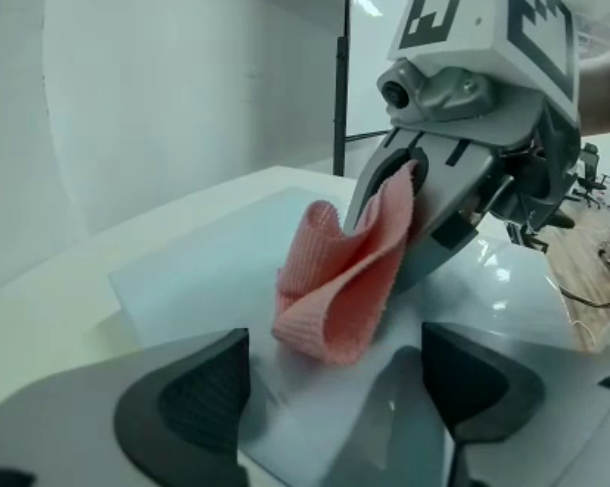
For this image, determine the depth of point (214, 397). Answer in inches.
1.9 inches
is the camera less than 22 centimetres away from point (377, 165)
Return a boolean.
True
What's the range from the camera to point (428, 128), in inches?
4.0 inches
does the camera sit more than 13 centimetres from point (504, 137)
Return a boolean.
False
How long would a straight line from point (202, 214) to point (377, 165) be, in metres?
0.356 metres
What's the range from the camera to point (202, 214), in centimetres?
39.8 centimetres
